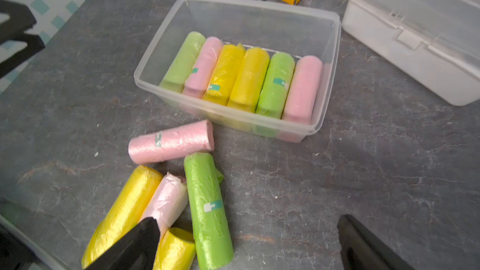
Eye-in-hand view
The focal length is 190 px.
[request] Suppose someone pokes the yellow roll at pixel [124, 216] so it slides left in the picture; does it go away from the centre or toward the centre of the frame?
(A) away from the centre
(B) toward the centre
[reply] A
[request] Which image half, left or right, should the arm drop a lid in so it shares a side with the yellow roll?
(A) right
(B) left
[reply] B
